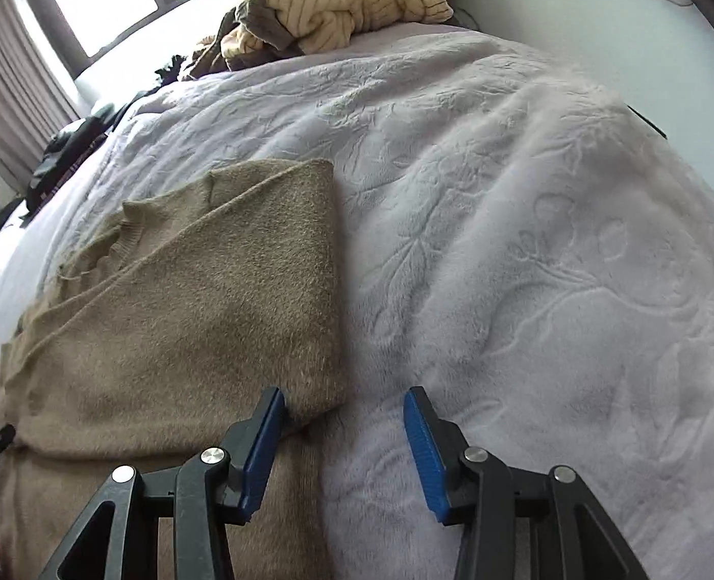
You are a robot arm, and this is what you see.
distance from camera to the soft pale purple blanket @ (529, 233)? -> 0.125m
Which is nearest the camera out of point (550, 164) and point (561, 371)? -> Point (561, 371)
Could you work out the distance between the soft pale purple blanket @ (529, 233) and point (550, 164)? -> 0.049m
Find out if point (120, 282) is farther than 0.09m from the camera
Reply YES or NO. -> YES
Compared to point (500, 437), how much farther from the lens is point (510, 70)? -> 0.111m
